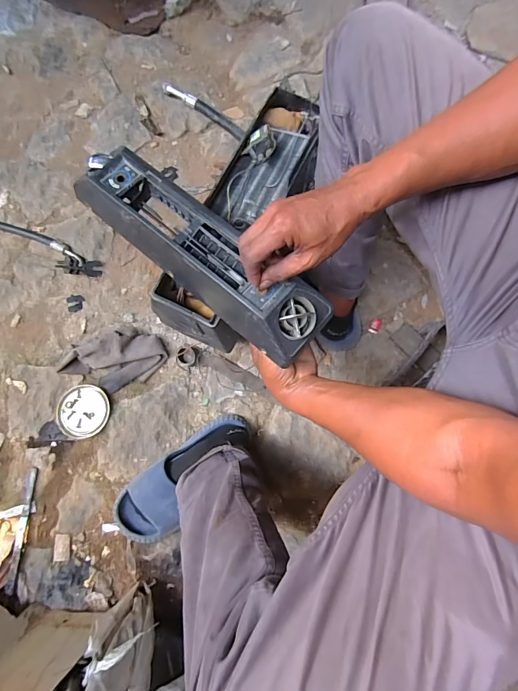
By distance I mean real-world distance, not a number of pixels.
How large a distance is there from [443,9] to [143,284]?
108.6cm

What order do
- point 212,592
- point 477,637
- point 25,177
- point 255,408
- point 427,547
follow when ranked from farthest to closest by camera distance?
point 25,177
point 255,408
point 212,592
point 427,547
point 477,637

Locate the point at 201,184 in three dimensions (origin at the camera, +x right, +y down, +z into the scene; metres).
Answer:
(-0.144, -0.387, 0.907)

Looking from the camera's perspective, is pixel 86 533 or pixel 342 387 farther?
pixel 86 533

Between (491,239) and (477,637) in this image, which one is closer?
(477,637)

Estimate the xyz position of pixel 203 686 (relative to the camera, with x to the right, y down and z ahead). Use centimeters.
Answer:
(-4.5, 26.7, 29.7)

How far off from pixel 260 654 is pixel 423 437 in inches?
8.28

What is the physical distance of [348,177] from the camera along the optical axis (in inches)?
15.16

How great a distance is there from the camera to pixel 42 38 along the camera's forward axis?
3.184ft

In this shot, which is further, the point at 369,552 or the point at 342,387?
the point at 342,387

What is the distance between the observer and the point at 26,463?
2.377 ft

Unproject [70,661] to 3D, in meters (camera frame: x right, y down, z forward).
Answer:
(-0.275, 0.455, 0.533)

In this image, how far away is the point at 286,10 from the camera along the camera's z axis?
102.9 cm

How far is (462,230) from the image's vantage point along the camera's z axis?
431 millimetres

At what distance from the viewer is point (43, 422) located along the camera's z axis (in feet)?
2.417

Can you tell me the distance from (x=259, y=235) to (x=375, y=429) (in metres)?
0.218

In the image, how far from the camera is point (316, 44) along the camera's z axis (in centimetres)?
100.1

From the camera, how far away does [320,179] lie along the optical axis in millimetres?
591

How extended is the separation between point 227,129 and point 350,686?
1.013 meters

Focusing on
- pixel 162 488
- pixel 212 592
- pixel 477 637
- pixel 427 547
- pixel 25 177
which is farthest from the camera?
pixel 25 177

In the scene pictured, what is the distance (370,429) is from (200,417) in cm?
44.8

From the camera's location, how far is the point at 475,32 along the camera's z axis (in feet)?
3.291

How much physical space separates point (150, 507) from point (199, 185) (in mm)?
715
